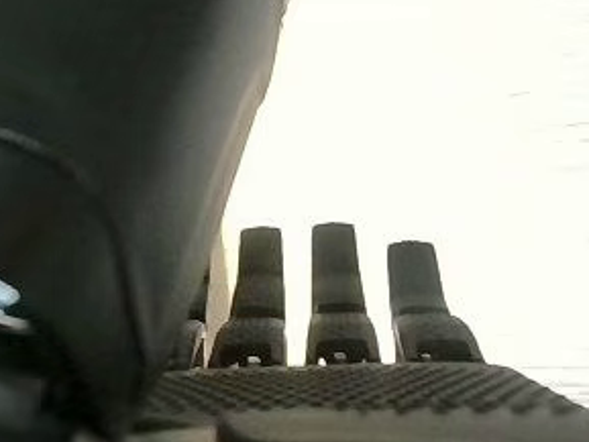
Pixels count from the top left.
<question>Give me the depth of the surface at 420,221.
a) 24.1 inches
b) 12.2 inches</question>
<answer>a)</answer>
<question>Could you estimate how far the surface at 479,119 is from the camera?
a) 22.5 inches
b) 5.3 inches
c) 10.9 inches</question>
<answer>a)</answer>
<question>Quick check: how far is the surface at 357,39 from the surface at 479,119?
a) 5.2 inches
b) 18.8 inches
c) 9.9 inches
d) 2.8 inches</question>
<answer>a)</answer>
